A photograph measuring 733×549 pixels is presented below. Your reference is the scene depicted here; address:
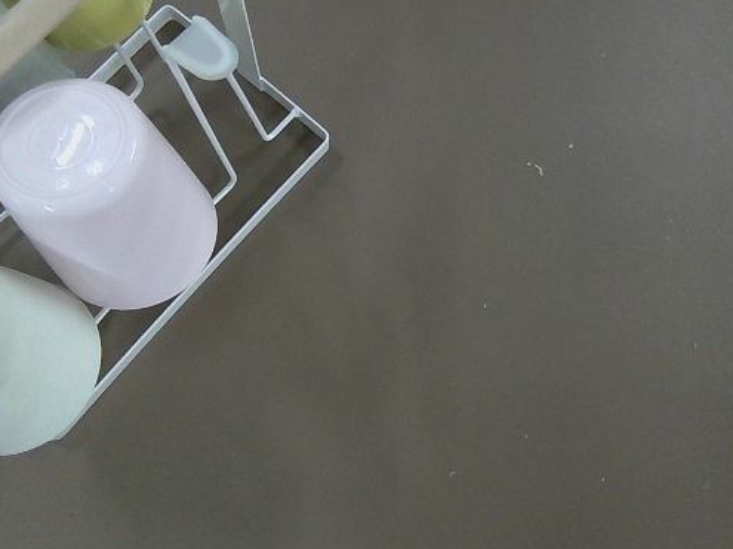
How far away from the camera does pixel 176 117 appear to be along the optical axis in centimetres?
40.1

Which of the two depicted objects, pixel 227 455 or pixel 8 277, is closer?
pixel 8 277

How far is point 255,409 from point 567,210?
214mm

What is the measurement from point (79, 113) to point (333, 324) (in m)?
0.192

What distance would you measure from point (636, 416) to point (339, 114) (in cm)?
24.3

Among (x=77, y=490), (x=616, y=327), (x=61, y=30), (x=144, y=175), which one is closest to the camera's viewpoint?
(x=144, y=175)

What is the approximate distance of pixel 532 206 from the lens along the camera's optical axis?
40.8 centimetres

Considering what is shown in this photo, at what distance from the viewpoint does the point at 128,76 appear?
404 millimetres

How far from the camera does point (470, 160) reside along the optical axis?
1.346ft

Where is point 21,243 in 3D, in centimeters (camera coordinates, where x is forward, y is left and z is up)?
(38.2, 19.2, 1.7)

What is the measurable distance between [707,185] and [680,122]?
4.3 centimetres

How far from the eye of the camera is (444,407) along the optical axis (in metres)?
0.384

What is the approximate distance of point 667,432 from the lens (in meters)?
0.390

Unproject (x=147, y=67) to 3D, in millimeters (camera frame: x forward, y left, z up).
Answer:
(405, 130, 123)

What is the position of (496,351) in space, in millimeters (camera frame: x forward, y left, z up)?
(391, -74, -43)

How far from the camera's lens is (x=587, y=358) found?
1.293ft

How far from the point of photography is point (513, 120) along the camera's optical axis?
41.6 cm

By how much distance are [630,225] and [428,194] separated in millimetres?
122

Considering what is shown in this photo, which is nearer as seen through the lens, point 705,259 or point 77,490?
point 77,490

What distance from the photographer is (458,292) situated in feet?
1.298

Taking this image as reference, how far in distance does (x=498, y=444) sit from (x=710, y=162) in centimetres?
21.7

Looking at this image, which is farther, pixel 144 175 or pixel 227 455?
pixel 227 455

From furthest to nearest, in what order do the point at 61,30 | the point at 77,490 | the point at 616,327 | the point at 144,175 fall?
the point at 616,327
the point at 77,490
the point at 61,30
the point at 144,175
